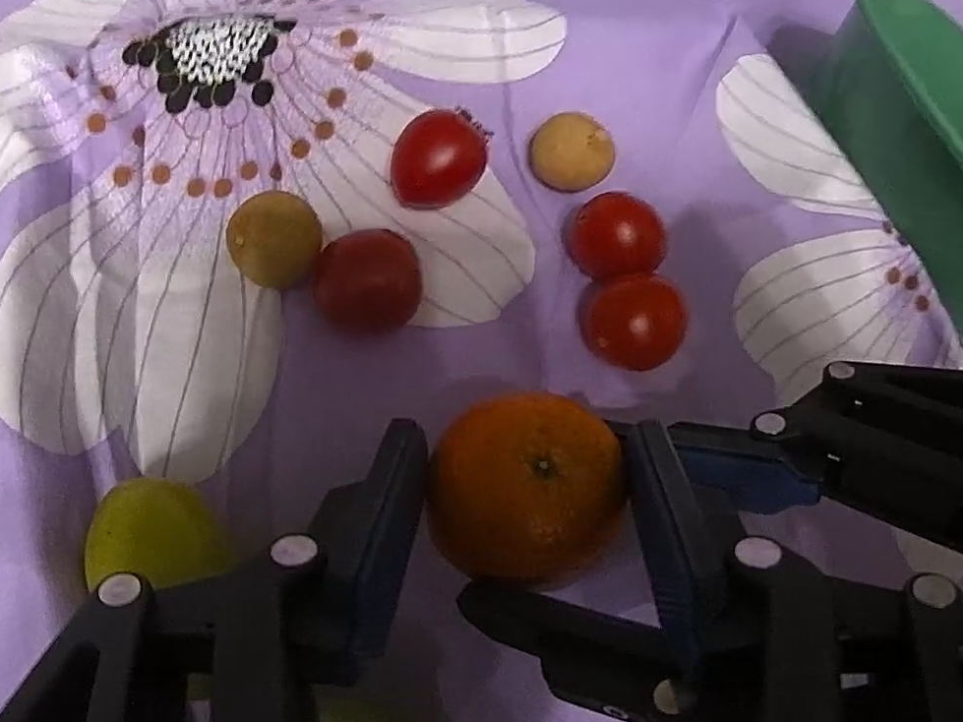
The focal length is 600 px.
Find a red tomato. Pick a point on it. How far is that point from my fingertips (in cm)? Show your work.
Where the fingertips would meet: pixel (533, 443), depth ≈ 13.1 cm
Red tomato: pixel (442, 150), depth ≈ 17.0 cm
Ahead = object depth - fingertip depth = 17.0 - 13.1 = 3.9 cm
Right of the fingertips ≈ -2.7 cm
Down from the fingertips ≈ -7.4 cm
Total distance = √(ahead² + right² + down²) = √(3.9² + (-2.7)² + (-7.4)²) = 8.8 cm
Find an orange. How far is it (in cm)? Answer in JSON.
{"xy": [529, 488], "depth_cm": 10.5}
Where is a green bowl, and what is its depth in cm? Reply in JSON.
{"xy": [944, 138], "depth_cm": 17.2}
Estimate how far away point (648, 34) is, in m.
0.224
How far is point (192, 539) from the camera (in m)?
0.094
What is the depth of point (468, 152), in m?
0.174
